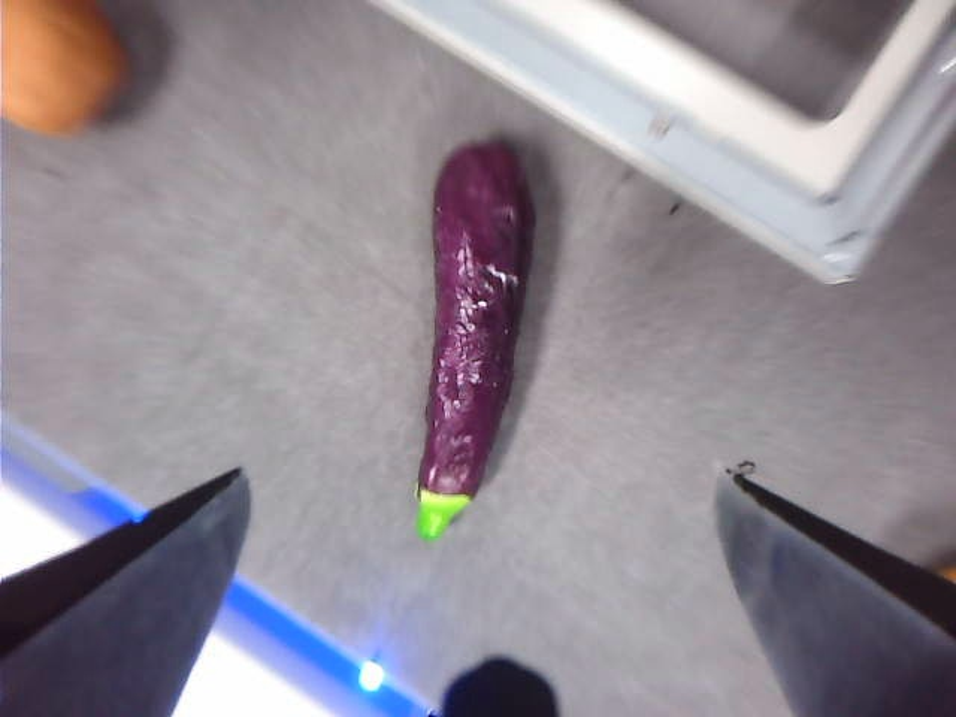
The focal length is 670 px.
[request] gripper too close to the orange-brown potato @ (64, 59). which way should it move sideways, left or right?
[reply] right
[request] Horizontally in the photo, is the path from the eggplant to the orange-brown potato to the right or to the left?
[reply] left
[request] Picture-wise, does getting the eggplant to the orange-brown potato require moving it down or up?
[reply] up
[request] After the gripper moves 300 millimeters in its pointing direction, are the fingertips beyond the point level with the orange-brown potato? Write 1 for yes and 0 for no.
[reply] 1
